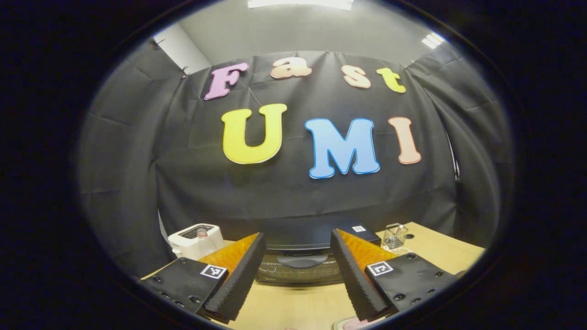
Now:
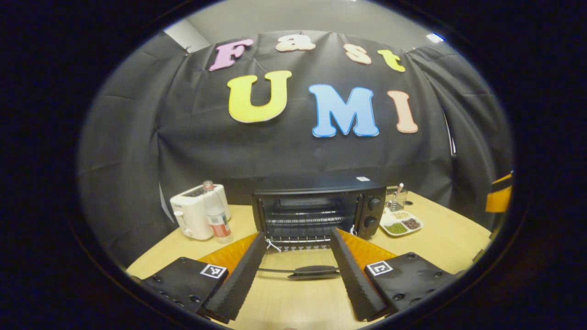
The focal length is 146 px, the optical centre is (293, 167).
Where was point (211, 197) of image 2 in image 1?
[206, 242]
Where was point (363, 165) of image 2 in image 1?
[363, 204]
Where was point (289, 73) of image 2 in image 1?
[284, 107]
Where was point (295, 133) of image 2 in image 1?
[291, 174]
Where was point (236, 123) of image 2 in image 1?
[231, 163]
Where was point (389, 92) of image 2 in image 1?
[390, 120]
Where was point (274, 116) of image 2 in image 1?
[270, 158]
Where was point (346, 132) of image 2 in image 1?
[344, 171]
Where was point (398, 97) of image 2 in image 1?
[400, 124]
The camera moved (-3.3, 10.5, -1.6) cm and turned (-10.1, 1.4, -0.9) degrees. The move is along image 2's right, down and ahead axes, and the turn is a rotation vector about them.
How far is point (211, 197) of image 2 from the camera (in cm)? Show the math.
Match in image 1: (206, 242)
Lens distortion: too large to triangulate
Depth by eye ~ 38.7 cm
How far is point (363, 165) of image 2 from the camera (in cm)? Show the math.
Match in image 1: (363, 204)
Lens distortion: too large to triangulate
Depth by eye ~ 69.1 cm
